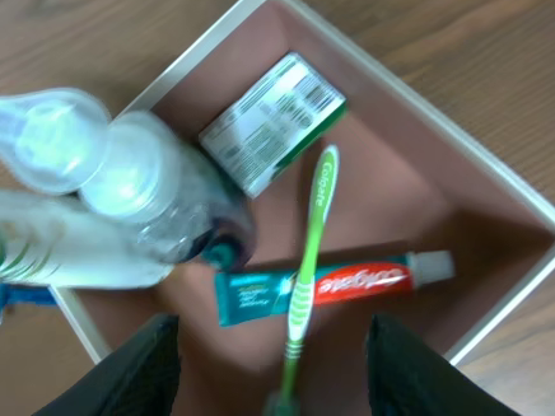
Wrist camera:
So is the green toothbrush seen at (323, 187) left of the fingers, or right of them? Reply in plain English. To center on the green toothbrush seen at (323, 187), the arm must translate right.
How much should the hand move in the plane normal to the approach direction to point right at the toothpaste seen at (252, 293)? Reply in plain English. In the gripper's own frame, pointing the fingers straight at the toothpaste seen at (252, 293) calls for a shift of 0.006 m to the left and 0.100 m down.
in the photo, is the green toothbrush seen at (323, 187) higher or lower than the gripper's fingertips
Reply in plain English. In the photo, the green toothbrush seen at (323, 187) appears higher than the gripper's fingertips.
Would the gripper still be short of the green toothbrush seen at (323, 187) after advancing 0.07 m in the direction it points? Yes
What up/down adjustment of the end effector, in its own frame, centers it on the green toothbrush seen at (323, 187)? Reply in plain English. For the arm to point straight at the green toothbrush seen at (323, 187), its up/down shift in gripper coordinates is 0.046 m down.
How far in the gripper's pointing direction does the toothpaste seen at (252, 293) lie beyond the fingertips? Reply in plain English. Depth-wise, along the approach, the toothpaste seen at (252, 293) lies in front of the fingers by 0.131 m.
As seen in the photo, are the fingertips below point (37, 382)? No.
